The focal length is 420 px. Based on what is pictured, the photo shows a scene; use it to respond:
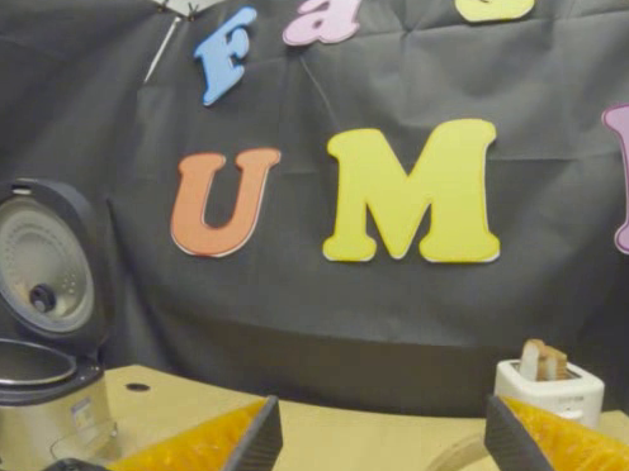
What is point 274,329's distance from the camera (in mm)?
855

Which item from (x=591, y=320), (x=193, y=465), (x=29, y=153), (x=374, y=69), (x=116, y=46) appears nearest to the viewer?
(x=193, y=465)

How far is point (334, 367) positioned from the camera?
778 mm

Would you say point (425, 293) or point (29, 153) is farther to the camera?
point (29, 153)

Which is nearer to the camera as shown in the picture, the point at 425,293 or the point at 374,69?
the point at 425,293

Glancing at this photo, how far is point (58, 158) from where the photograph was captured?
114.9cm

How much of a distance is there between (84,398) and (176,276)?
670 mm

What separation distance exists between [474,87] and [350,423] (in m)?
0.782

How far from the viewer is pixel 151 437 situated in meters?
0.569

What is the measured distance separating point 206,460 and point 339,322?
69.7cm

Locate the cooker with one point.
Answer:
(10,398)

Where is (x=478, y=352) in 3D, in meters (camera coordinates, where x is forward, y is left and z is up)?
(0.646, -0.276, -0.227)

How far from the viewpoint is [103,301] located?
458mm

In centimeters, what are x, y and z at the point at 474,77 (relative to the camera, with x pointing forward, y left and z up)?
(75.5, -31.6, 37.4)

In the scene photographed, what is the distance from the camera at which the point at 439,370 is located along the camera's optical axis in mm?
677

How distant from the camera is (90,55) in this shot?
47.95 inches

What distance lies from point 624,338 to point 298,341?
0.619 metres

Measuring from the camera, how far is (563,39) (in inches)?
25.84

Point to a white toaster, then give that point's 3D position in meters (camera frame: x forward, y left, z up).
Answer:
(545, 388), at (0.418, -0.276, -0.211)
